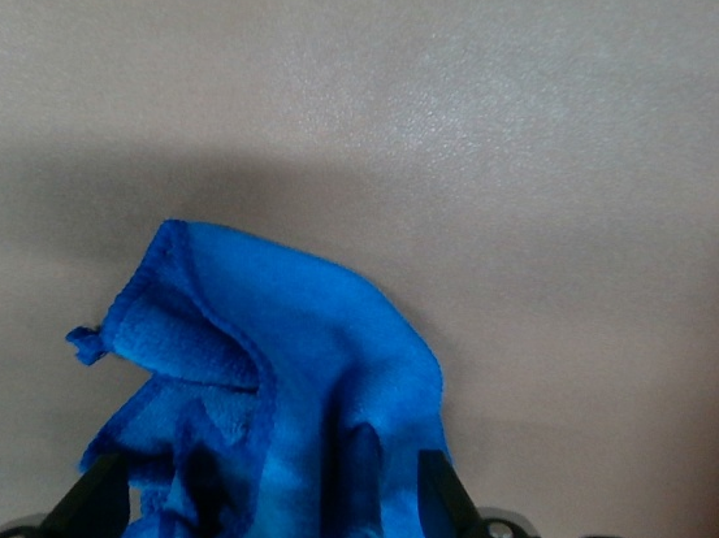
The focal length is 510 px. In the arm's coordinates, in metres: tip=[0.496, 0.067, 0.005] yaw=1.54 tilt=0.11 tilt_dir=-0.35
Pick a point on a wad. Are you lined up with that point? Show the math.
Wad: pixel (278, 356)
Where the gripper would land: (272, 461)
Offset right in the picture: about 0.004 m
Offset up in the picture: about 0.041 m
Picture right, in the arm's axes = (cos(yaw), sin(yaw)) = (cos(1.54), sin(1.54)) = (0.031, 1.000)
Picture up, in the arm's axes = (-sin(yaw), cos(yaw)) = (-1.000, 0.031)
Move = offset right * picture right + offset up * picture up = 0.004 * (0.031, 1.000) + 0.041 * (-1.000, 0.031) = (-0.041, 0.005) m
Target = tip + move = (0.496, 0.067) + (-0.041, 0.005) = (0.455, 0.072) m
Distance to move = sqrt((-0.041)^2 + 0.005^2) = 0.041 m
Lined up (within 0.02 m)? 0.041 >= 0.02, so no
